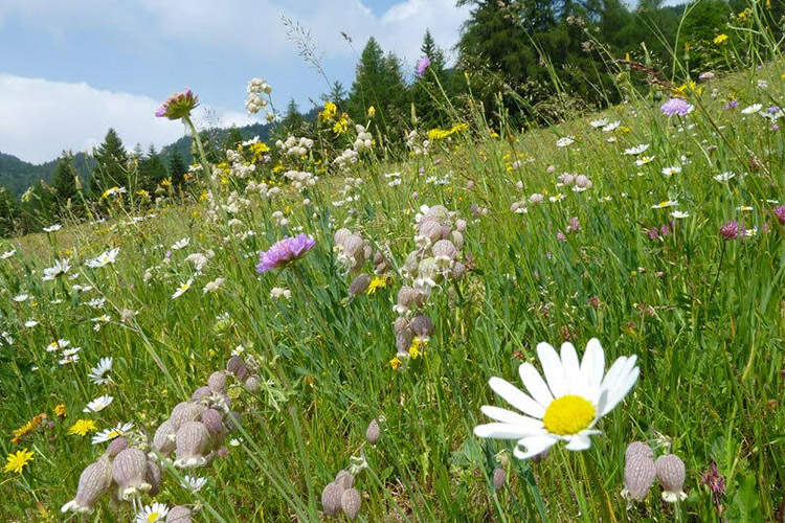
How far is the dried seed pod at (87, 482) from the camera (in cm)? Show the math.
Edges: (105, 456), (66, 512)
True size ≈ 2.9 cm
Size in the image = sqrt((105 - 66)^2 + (512 - 456)^2) = 68 px
Focal length ≈ 660 px
Depth = focal length * true size / size in the image = 660 * 2.9 / 68 = 28.1 cm
